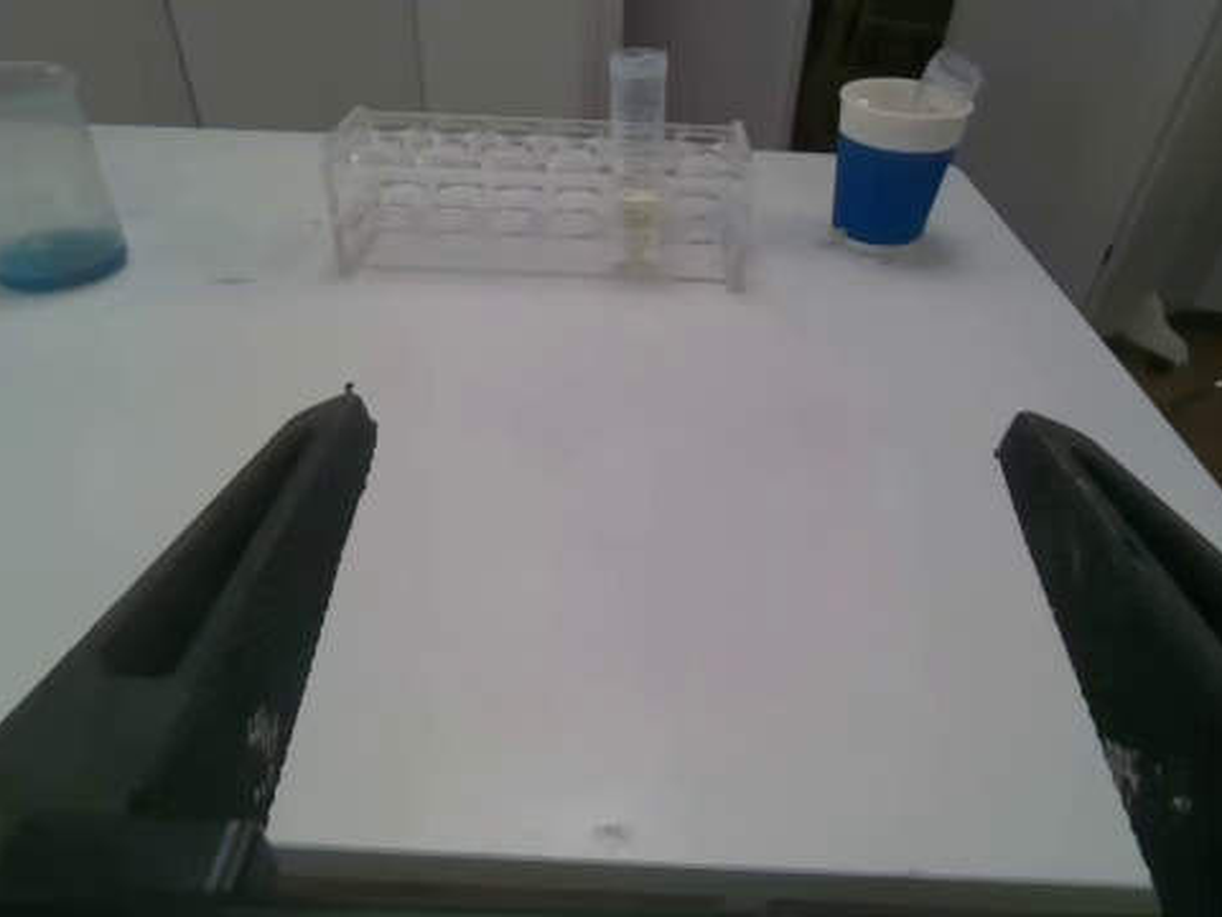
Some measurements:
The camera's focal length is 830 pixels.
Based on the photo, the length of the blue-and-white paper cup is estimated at 99 millimeters.
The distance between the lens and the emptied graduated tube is 430 millimeters.
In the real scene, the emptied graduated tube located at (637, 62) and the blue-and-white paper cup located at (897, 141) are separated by 160 millimeters, point to point.
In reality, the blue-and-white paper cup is 64 millimeters wide.
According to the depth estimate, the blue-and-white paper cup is 477 millimeters from the camera.
